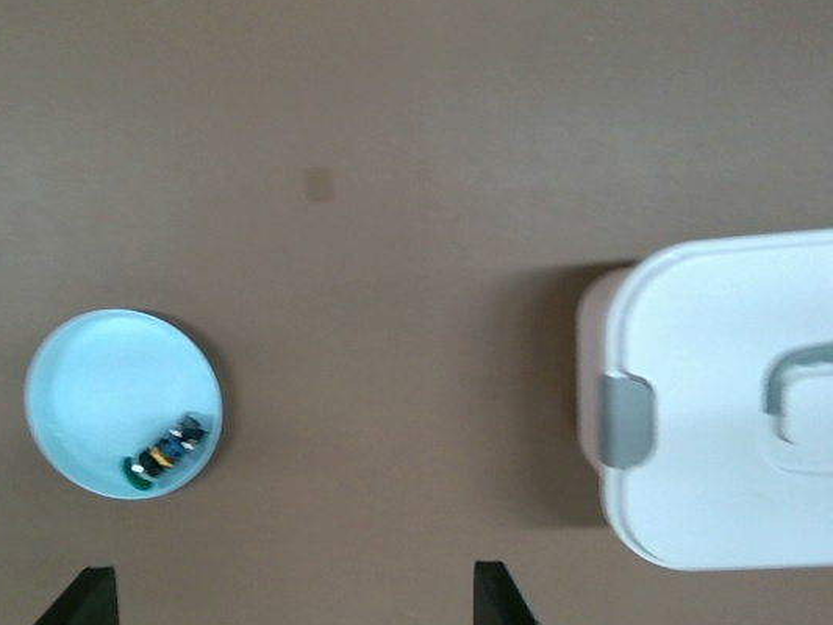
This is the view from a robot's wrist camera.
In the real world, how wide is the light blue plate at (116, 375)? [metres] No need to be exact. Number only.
0.19
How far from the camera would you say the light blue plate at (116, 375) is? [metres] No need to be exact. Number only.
0.58
